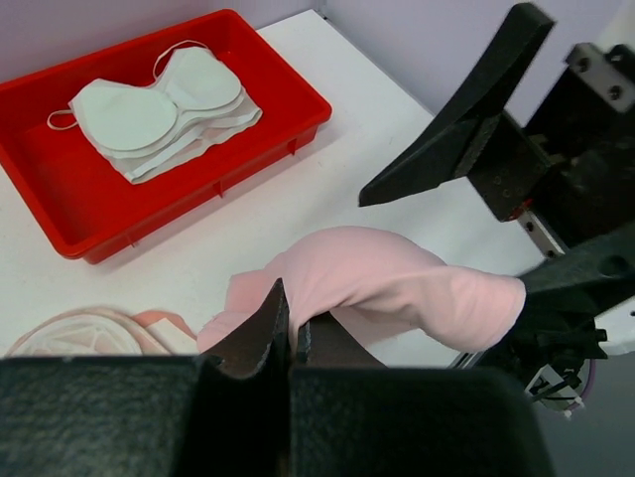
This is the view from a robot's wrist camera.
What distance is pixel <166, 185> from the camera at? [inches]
23.4 in
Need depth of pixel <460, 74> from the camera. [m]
0.721 m
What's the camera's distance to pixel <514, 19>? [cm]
17.6 cm
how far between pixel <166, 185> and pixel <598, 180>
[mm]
554 mm
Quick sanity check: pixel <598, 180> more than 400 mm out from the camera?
no
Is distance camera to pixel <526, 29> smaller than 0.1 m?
no
